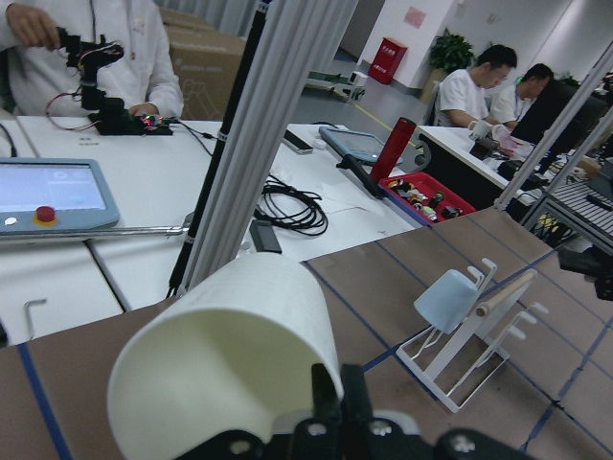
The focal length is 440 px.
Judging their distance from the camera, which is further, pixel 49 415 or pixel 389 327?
pixel 389 327

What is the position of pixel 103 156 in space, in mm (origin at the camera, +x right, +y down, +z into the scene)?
(-442, -162, 959)

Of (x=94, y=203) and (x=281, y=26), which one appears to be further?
(x=94, y=203)

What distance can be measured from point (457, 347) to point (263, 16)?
54.5 cm

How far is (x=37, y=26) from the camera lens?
0.989 meters

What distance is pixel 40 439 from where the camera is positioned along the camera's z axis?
17.32 inches

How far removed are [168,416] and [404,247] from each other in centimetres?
87.5

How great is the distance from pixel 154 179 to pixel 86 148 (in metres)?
0.159

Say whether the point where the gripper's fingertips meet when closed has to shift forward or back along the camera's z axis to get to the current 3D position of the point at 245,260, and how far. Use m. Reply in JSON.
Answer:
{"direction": "forward", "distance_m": 0.036}

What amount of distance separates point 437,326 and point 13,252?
677mm

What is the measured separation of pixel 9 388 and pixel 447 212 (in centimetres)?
117.6

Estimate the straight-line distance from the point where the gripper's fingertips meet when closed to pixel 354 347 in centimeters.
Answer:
56.1

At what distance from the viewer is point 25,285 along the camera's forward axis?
0.651 m

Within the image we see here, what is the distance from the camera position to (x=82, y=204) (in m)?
0.775

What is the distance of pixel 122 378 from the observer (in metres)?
0.154

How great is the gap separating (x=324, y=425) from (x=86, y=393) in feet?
1.538

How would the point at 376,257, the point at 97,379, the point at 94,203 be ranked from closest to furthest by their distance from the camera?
the point at 97,379, the point at 94,203, the point at 376,257

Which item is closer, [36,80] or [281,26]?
[281,26]

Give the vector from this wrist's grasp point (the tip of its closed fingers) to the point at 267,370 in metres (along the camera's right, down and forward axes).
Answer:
(-0.031, 0.006, 0.044)

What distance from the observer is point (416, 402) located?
666 millimetres

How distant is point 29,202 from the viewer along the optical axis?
73.3cm

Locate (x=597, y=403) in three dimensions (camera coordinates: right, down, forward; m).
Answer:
(0.543, 0.324, 0.832)

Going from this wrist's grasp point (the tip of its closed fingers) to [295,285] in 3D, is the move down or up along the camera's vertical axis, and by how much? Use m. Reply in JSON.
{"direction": "up", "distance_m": 0.036}

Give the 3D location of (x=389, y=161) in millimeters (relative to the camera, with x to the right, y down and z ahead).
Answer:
(257, -225, 1418)

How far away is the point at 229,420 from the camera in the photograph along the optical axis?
182mm

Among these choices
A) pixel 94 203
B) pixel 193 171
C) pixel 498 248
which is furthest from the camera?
pixel 498 248

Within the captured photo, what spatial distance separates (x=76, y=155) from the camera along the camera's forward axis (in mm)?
923
